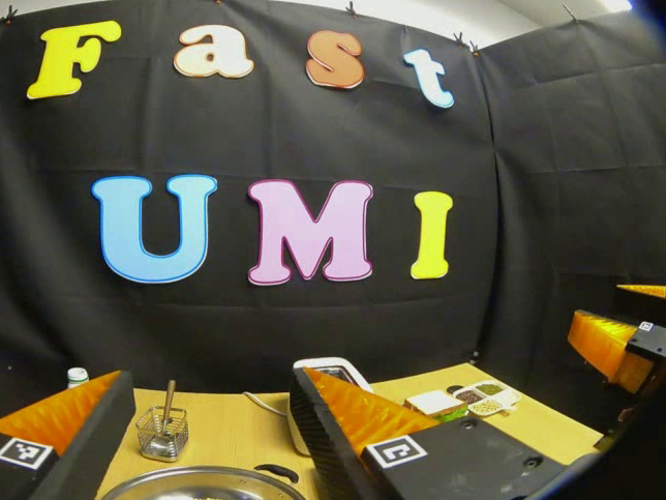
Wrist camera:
The spot at pixel (183, 169) vs the wooden table at pixel (233, 438), which is nearer the lens? Use a full sentence.
Comparing the spot at pixel (183, 169) with the wooden table at pixel (233, 438), the nearer to the camera is the wooden table at pixel (233, 438).
Looking at this photo, what's the depth of the spot at pixel (162, 189) (m)? Use a full sentence.
Along the camera's viewing axis, the spot at pixel (162, 189) is 0.753 meters out.
What is the distance between the wooden table at pixel (233, 438) and the spot at pixel (109, 316), measured point to point (m)? Use a full sentence.
The distance separating the wooden table at pixel (233, 438) and the spot at pixel (109, 316) is roughly 0.500 meters.
Is the spot at pixel (123, 53) farther from the camera than the spot at pixel (324, 40)?
No
From the camera, how far is the spot at pixel (22, 158) (m)? Use a full sentence.
The estimated depth of the spot at pixel (22, 158) from the camera is 0.581 meters.
What depth does the camera see the spot at pixel (239, 287) at (m)? Use a full sentence.
Seen from the camera, the spot at pixel (239, 287) lies at a depth of 0.861 meters.
Estimate, in the real 3D scene, the distance from the spot at pixel (324, 40) to the spot at pixel (162, 189). I need it in m. Use a full sentence.
As the crow flies, the spot at pixel (324, 40) to the spot at pixel (162, 189) is 0.738 meters.
I want to know how far the spot at pixel (109, 316) is from the camera. I need it in m. Use a full sentence.
The distance from the camera to the spot at pixel (109, 316) is 0.734 meters.
